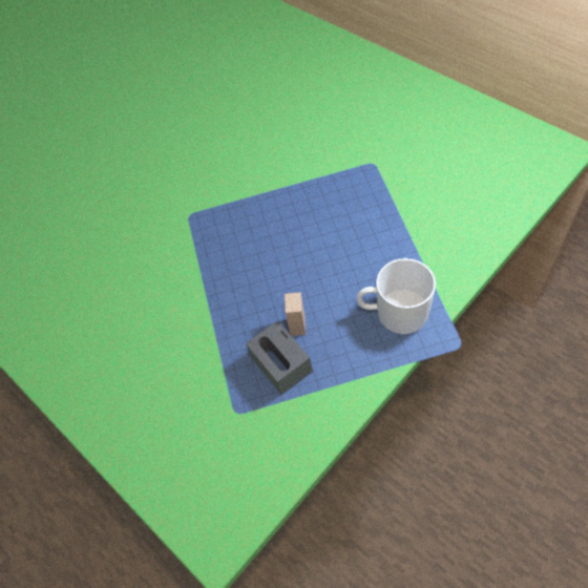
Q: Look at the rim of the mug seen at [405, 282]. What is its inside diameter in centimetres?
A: About 9.6 cm
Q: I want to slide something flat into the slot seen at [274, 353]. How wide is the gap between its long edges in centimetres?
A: About 2.1 cm
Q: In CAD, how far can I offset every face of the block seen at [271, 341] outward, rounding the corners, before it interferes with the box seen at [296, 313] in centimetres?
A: About 1.3 cm
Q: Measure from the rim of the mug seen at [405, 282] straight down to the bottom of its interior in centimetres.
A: About 9.9 cm
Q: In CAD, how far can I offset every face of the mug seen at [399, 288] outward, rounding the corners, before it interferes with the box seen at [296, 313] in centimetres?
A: About 9.8 cm
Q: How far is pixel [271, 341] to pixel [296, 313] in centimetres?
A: About 6.7 cm
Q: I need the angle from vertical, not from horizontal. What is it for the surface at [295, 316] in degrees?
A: About 2 deg
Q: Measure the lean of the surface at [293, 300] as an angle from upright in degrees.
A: About 90 deg
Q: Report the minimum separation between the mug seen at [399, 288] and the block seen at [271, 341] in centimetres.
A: About 13.6 cm
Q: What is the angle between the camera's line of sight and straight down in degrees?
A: About 32 deg
